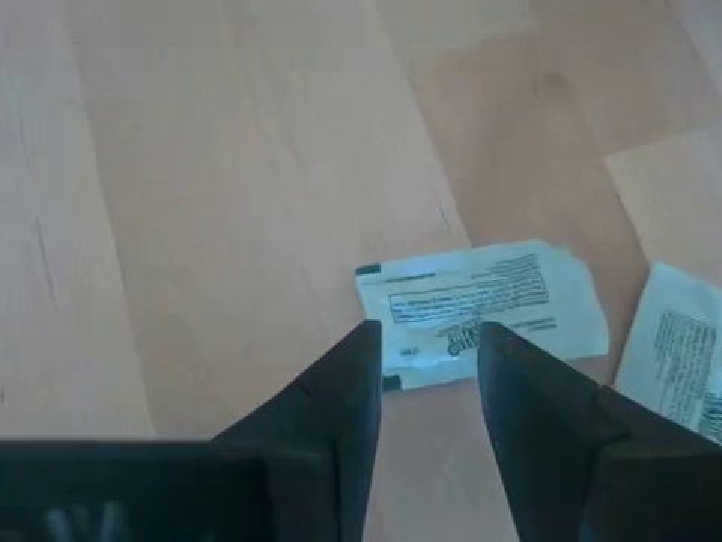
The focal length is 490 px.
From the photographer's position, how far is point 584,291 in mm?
121

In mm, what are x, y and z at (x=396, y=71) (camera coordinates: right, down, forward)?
(10, -58, 142)

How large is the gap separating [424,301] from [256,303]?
1.65 inches

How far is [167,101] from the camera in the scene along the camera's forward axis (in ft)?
0.456

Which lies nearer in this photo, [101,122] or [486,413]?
[486,413]

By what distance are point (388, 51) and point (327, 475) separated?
12.6 cm

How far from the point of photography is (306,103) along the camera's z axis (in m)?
0.139

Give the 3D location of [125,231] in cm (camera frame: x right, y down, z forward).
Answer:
(-6.1, -1.0, 12.9)

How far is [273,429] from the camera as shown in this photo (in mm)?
61

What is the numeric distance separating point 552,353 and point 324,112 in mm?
89

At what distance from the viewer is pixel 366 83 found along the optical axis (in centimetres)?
14.1

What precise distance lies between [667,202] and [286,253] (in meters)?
0.105

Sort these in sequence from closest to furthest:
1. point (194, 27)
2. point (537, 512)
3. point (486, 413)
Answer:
point (537, 512) → point (486, 413) → point (194, 27)

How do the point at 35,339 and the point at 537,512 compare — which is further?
the point at 35,339

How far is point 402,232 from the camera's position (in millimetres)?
128

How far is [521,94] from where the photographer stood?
140mm

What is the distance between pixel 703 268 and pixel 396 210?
0.273 ft

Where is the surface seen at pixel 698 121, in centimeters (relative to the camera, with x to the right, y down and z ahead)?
(9.9, -4.4, 13.7)

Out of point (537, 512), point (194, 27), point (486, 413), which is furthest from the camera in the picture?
point (194, 27)

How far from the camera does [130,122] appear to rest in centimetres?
13.7

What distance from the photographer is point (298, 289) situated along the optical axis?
124 mm

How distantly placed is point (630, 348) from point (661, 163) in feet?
0.182
